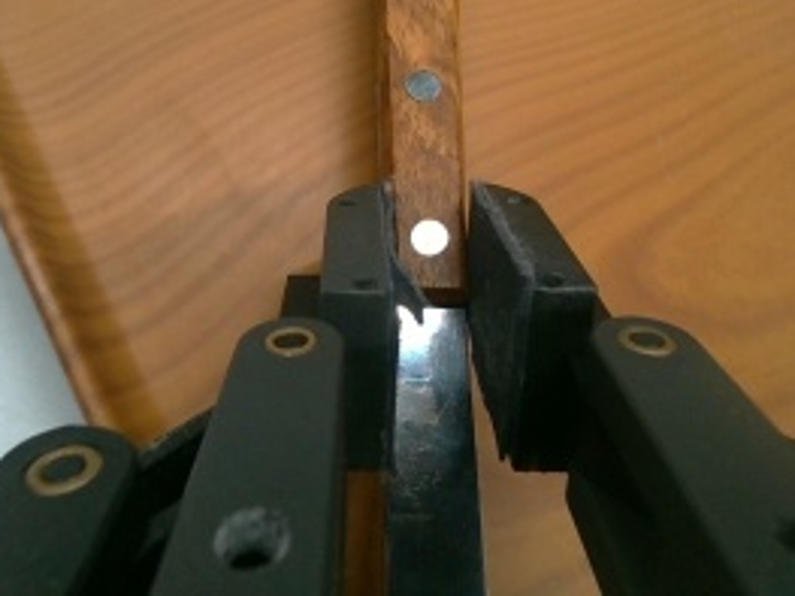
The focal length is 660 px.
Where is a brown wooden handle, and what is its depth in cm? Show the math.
Pixel: (418, 86)
Opposite edges: (378, 87), (456, 84)
Apparent span = sqrt((456 - 378)^2 + (87 - 84)^2) = 78 px
Real span: about 1.2 cm
Depth = focal length * real span / apparent span = 660 * 1.2 / 78 = 10.2 cm
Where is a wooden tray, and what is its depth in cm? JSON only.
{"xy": [730, 25], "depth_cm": 16.8}
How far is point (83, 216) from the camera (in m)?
0.107
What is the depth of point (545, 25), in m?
0.149
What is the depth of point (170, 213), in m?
0.111
